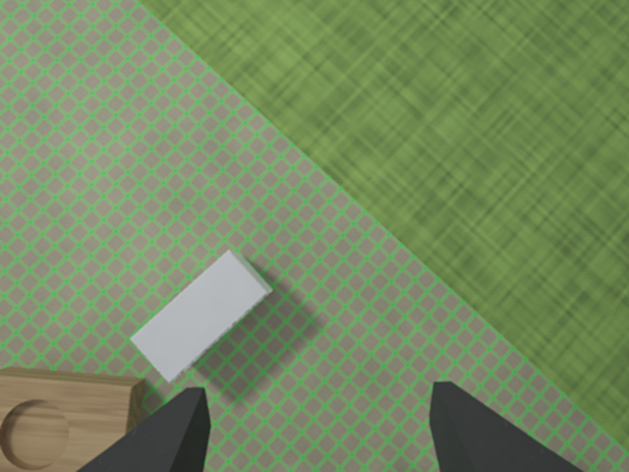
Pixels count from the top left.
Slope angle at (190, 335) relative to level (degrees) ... 0
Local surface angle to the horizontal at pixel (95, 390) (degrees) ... 1
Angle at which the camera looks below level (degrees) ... 85
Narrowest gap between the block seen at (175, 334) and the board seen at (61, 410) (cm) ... 2.0
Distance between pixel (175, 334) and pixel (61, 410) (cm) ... 6.8
